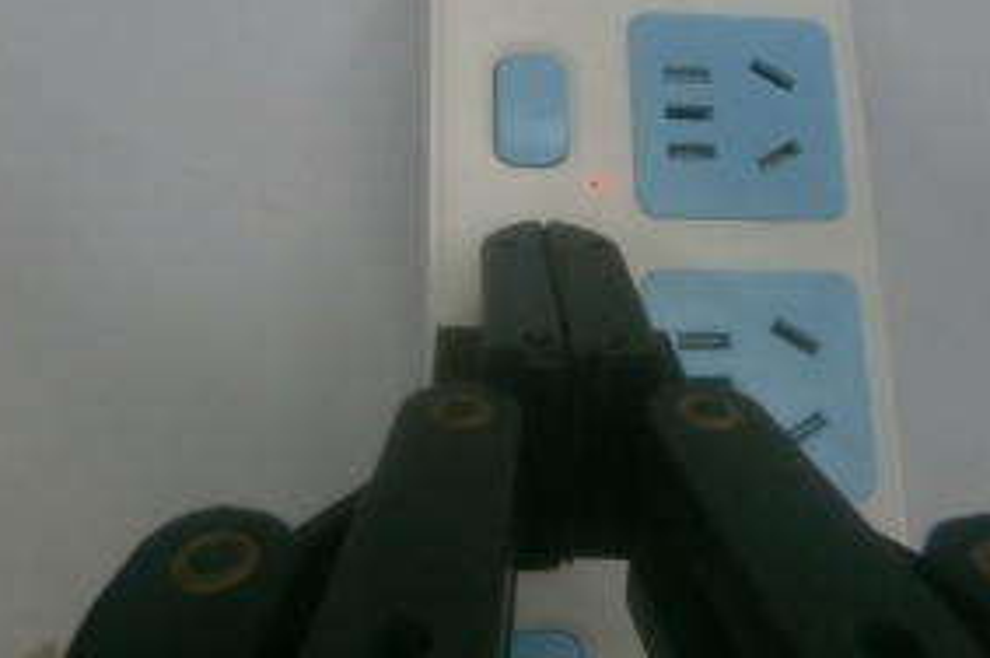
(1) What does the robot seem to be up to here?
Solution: Possibly pressing a power strip switch
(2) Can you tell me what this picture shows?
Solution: A closed black two-fingered gripper hovers over a white power strip with blue sockets and switches, lying on a plain pale surface.
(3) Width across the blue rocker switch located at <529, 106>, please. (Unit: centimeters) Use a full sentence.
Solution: In reality, the blue rocker switch located at <529, 106> is 1.2 cm wide.
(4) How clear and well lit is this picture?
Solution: The picture is rather dim, soft and grainy, with muted colours.
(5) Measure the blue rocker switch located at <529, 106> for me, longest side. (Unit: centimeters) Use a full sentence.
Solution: At its longest, the blue rocker switch located at <529, 106> measures roughly 1.8 cm.
